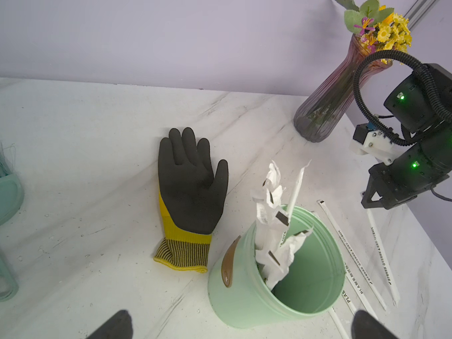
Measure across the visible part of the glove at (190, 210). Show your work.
Physical span: about 21.9 cm
Endpoints: (188, 269), (194, 137)
Span in pixels = sqrt((194 - 188)^2 + (269 - 137)^2) = 132 px
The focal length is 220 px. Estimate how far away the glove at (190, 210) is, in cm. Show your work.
Depth = focal length * physical span / span in pixels = 220 * 21.9 / 132 = 36.5 cm
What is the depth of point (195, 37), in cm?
43.9
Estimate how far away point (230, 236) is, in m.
0.37
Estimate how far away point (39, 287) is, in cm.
25.0
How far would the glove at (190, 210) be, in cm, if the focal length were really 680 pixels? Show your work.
Depth = focal length * physical span / span in pixels = 680 * 21.9 / 132 = 112.8 cm
